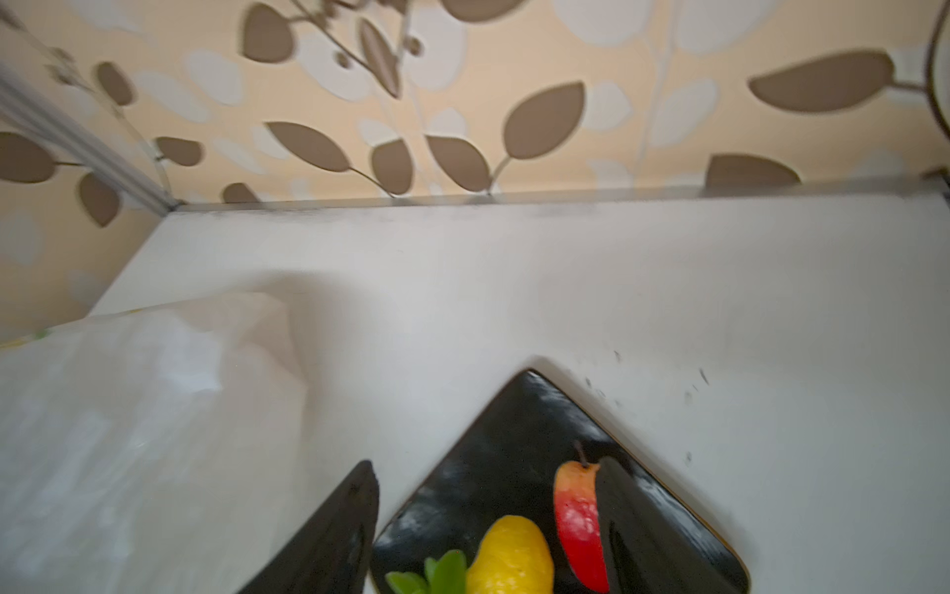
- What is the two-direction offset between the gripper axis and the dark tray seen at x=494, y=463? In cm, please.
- Right: 1.0 centimetres; down: 16.4 centimetres.
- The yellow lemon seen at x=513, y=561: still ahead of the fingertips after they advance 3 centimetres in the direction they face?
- Yes.
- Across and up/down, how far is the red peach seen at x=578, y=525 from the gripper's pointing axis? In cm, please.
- Right: 6.3 centimetres; down: 14.2 centimetres.
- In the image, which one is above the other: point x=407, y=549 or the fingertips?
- The fingertips.
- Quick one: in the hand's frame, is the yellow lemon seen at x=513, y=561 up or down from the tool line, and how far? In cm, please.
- Down: 15.8 centimetres.
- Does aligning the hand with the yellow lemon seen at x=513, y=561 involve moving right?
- Yes.
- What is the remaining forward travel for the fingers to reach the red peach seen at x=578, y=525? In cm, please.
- 6.8 centimetres.
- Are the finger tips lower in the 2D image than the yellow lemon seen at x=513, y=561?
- No.
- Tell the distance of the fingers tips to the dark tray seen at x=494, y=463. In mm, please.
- 209 millimetres.
